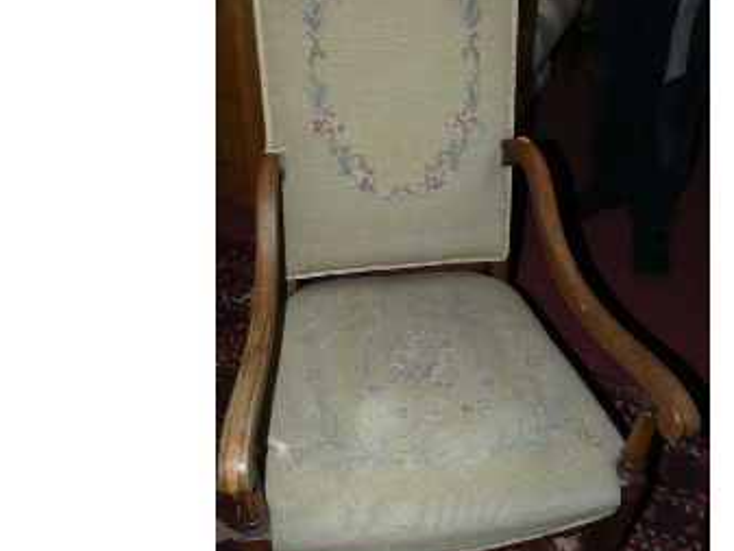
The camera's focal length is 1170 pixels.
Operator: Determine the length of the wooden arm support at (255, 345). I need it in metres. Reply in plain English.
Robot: The longest measurement of the wooden arm support at (255, 345) is around 0.487 metres.
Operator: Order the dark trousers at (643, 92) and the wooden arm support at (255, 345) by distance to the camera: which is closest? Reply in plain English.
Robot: Weighing the dark trousers at (643, 92) against the wooden arm support at (255, 345) for camera distance, the nearer is the wooden arm support.
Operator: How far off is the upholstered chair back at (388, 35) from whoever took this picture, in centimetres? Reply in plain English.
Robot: The distance between the lens and the upholstered chair back at (388, 35) is 198.5 centimetres.
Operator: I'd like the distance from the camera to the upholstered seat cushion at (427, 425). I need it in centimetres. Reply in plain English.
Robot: The camera sees the upholstered seat cushion at (427, 425) at a depth of 179.3 centimetres.
